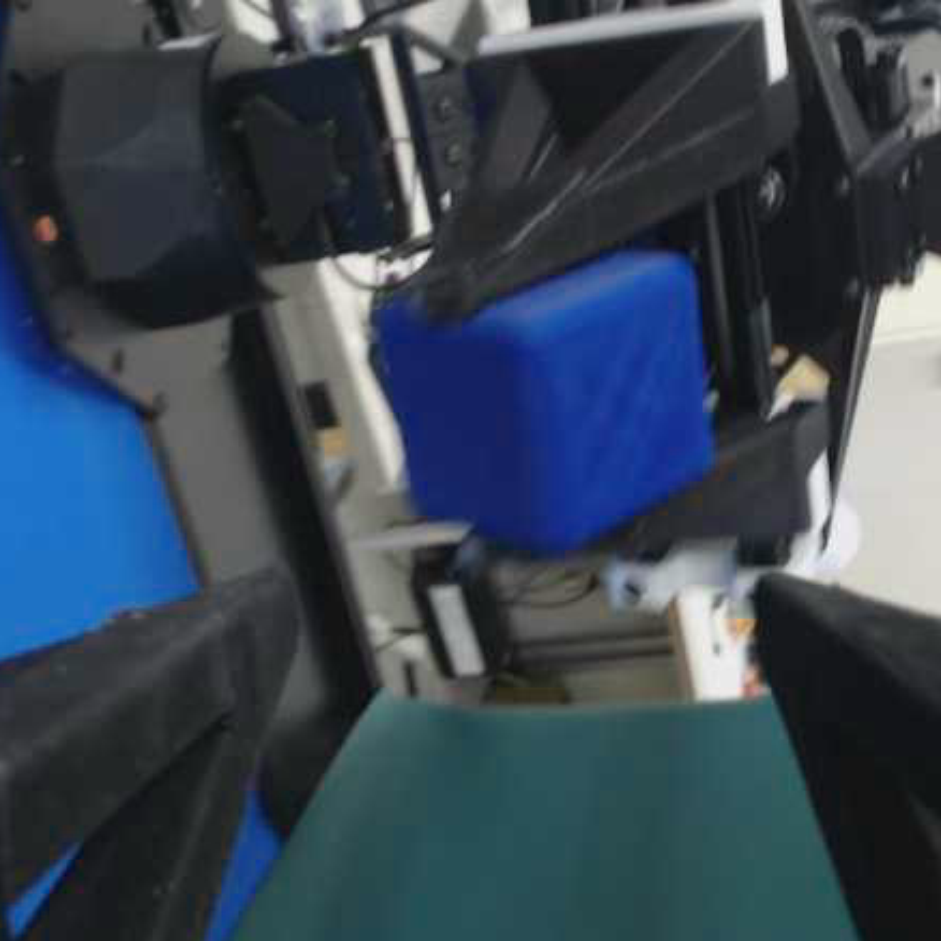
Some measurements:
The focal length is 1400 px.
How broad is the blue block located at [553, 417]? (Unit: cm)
Around 5.3 cm
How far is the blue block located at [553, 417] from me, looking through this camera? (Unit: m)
Around 0.214 m
